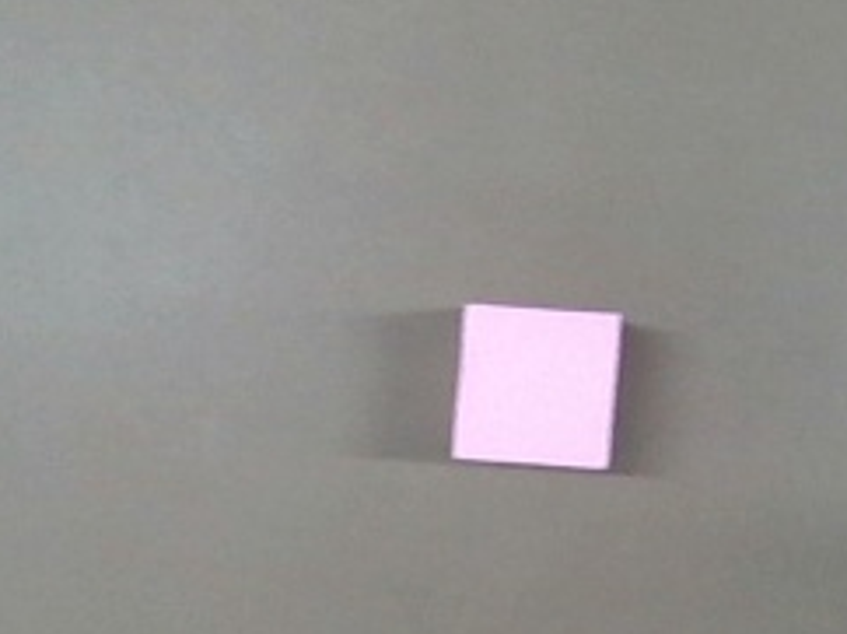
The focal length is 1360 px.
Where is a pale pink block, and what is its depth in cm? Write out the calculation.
Location: (540, 369)
Opposite edges: (531, 465), (544, 308)
Apparent size = √((544 - 531)² + (465 - 308)²) = 158 px
Actual size ≈ 6.1 cm
Distance = focal length × actual size / apparent size = 1360 × 6.1 / 158 = 52.5 cm
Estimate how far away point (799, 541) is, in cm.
58.5
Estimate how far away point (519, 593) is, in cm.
59.4
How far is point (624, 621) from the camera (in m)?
0.592
